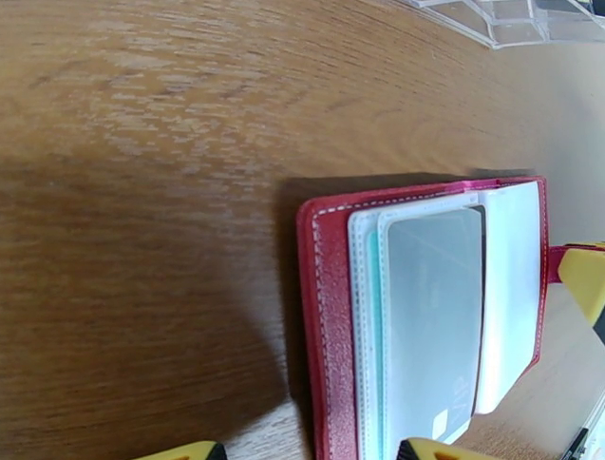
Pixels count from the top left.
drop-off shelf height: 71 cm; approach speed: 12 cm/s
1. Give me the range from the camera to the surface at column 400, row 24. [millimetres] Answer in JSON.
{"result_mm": 114}
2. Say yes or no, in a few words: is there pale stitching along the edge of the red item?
Yes, there is.
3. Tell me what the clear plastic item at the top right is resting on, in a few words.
a wooden surface
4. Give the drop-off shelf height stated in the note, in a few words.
71 cm
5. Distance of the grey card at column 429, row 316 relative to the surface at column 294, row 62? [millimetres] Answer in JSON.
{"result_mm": 82}
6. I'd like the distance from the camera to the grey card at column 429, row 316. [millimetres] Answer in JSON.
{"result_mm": 115}
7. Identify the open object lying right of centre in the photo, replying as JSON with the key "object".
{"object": "card holder"}
